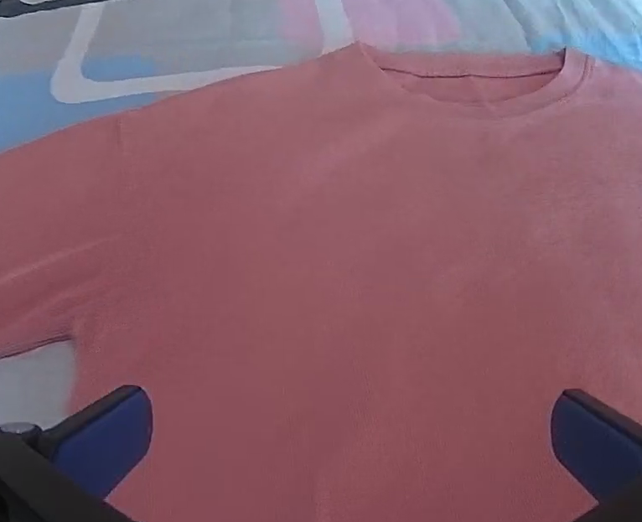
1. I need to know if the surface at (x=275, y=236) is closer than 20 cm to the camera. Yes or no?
no
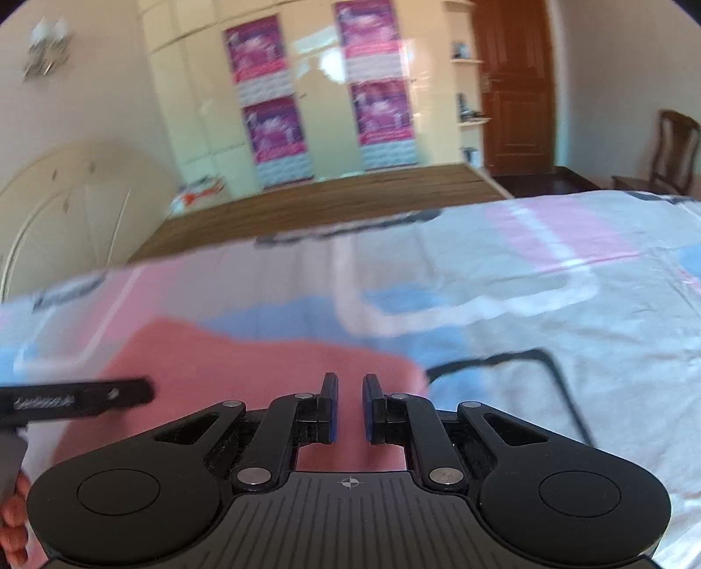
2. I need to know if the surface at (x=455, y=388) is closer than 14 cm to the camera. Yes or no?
no
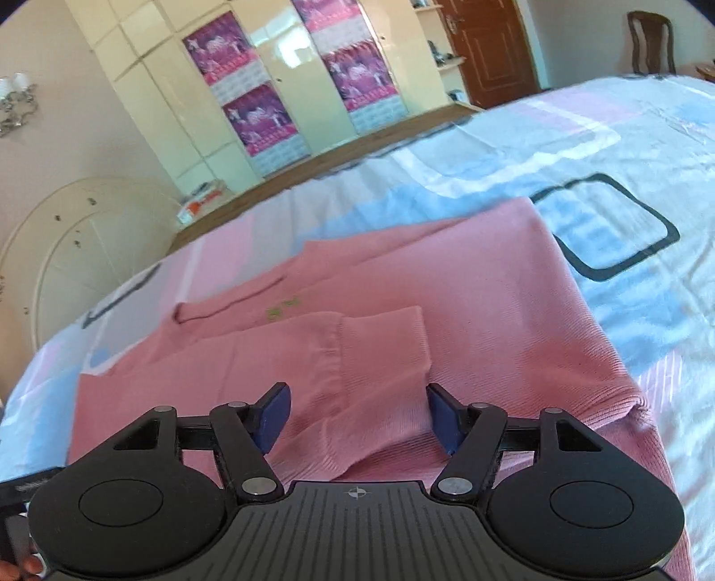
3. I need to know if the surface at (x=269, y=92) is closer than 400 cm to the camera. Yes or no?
yes
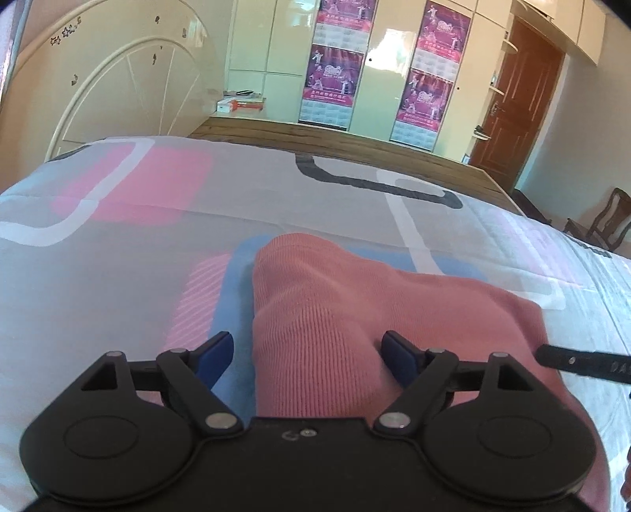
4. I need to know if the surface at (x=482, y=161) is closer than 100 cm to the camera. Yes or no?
no
